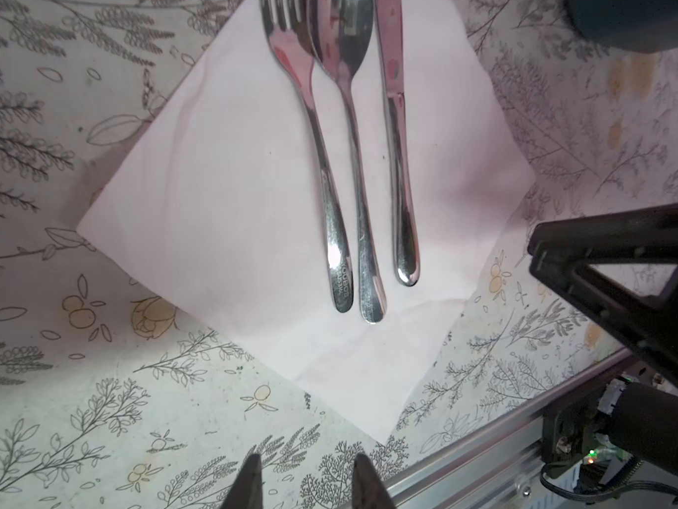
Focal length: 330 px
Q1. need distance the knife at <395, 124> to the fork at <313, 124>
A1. approximately 4.8 centimeters

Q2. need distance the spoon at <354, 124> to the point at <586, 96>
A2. approximately 21.1 centimeters

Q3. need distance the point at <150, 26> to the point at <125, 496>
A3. approximately 18.5 centimeters

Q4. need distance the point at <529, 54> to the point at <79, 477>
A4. approximately 33.2 centimeters

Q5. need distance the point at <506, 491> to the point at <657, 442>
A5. approximately 14.0 centimeters

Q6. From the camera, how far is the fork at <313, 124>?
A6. approximately 16.2 centimeters

